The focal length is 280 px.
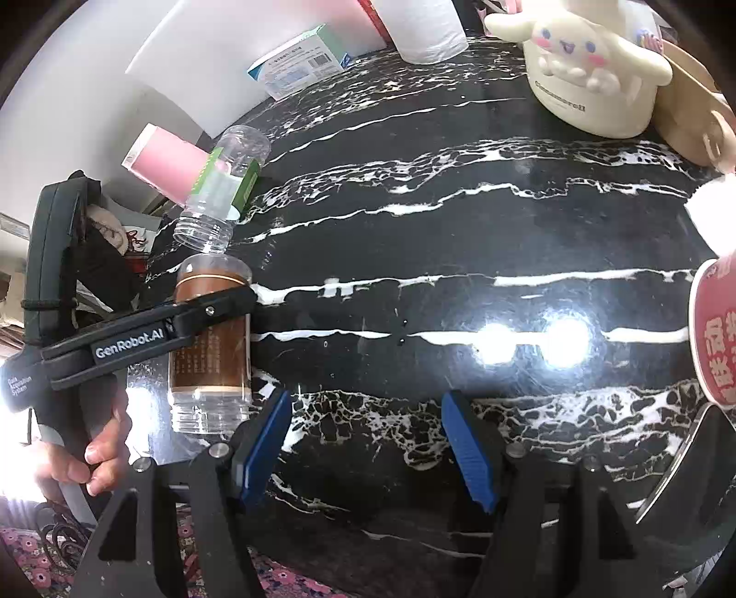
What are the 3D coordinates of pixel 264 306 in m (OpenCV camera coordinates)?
(-0.077, -0.009, 0.206)

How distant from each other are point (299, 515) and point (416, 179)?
240 mm

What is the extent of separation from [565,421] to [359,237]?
162 mm

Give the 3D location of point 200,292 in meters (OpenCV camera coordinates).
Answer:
(-0.110, -0.017, 0.164)

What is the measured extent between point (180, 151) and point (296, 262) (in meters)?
0.232

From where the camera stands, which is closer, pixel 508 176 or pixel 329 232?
pixel 508 176

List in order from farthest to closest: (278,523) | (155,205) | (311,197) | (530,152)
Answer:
1. (155,205)
2. (311,197)
3. (278,523)
4. (530,152)

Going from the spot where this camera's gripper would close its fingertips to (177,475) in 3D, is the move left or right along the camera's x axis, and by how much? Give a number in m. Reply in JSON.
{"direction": "left", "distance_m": 0.060}

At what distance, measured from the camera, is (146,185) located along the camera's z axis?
30.46 inches

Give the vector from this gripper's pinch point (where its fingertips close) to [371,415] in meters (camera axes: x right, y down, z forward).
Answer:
(0.002, 0.017, 0.019)

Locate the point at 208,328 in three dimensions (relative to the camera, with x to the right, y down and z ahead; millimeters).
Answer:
(-99, 7, 157)

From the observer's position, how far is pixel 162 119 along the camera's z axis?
0.502 metres

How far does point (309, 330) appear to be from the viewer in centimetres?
18.0

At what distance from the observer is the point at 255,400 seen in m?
0.190

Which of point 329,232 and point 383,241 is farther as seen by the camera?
point 329,232

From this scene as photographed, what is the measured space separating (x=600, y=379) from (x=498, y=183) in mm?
124

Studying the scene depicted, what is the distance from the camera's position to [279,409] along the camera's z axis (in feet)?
0.335

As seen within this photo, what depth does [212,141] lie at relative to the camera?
1.306 ft

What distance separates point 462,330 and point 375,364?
50mm

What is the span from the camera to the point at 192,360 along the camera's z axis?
0.484 feet

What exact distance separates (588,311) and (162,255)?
50.8 centimetres

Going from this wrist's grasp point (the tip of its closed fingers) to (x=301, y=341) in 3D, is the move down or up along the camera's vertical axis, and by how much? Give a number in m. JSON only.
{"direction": "up", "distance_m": 0.021}

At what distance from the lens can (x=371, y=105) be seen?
0.700 feet

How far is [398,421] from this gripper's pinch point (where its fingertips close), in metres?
0.027

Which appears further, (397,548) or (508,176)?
(508,176)

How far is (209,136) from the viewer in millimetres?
388

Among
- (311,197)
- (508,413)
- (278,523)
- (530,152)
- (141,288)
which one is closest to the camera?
(508,413)
